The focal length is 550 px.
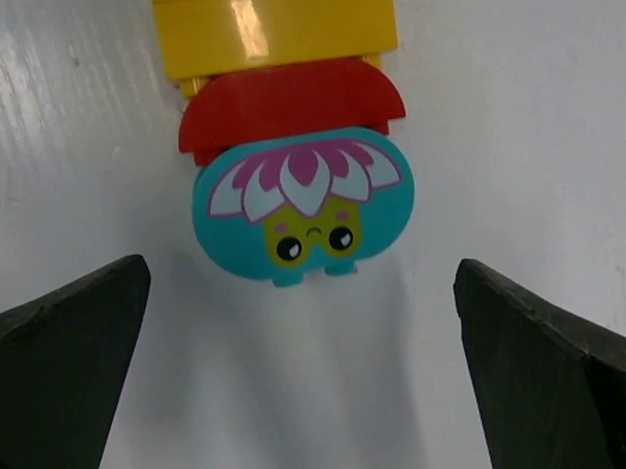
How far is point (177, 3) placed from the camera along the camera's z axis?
131mm

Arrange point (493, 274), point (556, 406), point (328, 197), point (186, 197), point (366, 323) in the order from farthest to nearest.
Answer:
point (366, 323) → point (186, 197) → point (328, 197) → point (493, 274) → point (556, 406)

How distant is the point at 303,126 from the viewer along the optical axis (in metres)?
0.144

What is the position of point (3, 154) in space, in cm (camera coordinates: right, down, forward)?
(-9.1, -2.4, 15.9)

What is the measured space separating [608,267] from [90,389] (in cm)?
18.8

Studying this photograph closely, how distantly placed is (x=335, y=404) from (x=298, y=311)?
1.51 inches

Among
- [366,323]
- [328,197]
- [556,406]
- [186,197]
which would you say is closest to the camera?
[556,406]

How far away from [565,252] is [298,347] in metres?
0.107

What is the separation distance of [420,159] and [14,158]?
0.128 metres

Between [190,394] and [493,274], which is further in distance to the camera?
[190,394]

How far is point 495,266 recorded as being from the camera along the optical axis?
20.0 cm

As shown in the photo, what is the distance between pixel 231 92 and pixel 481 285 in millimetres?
78

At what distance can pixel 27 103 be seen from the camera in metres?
0.157

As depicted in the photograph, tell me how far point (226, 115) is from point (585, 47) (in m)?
0.135

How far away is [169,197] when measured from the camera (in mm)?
171

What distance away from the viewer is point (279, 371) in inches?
7.52

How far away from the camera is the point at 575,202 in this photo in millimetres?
201

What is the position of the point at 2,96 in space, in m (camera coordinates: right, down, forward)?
(-0.091, -0.040, 0.156)

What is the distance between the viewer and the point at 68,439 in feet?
0.351

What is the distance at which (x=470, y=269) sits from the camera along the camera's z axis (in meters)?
0.136

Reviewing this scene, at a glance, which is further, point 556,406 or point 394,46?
point 394,46

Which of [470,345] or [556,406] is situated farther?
[470,345]

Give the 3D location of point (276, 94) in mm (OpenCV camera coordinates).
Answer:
(-10, -37, 141)
